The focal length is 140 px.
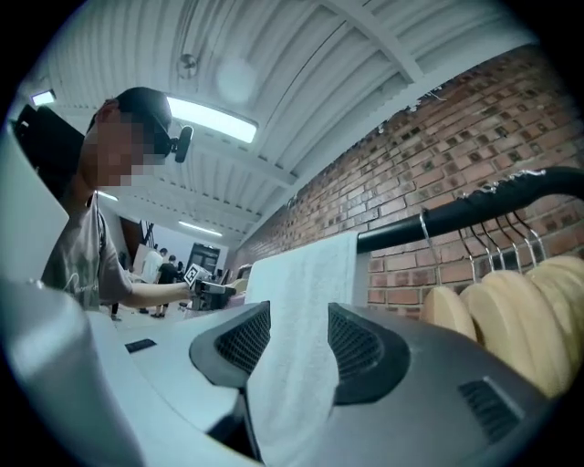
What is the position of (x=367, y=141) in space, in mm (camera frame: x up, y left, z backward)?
(613, -471, -741)

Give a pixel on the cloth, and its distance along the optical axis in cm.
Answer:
[306, 273], 21.1 cm

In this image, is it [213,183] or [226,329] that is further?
[213,183]

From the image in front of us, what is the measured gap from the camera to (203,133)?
1.229 m

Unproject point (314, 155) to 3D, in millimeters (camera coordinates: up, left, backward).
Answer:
(931, -225, -1464)

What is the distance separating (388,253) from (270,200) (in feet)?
7.200

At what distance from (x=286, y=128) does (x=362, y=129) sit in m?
0.767

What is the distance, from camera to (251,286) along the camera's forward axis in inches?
16.91

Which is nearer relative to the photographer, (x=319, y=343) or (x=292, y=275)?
(x=319, y=343)

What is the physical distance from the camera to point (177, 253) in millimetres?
4225

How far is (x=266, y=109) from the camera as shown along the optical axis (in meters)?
1.019

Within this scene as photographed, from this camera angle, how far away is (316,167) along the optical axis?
1.255 metres

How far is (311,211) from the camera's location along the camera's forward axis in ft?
3.562

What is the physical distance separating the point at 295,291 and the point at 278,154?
1.689m

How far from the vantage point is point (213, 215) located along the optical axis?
127.28 inches

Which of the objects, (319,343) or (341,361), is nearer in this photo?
(341,361)

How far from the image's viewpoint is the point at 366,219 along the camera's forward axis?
623mm

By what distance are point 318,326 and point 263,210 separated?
9.110ft
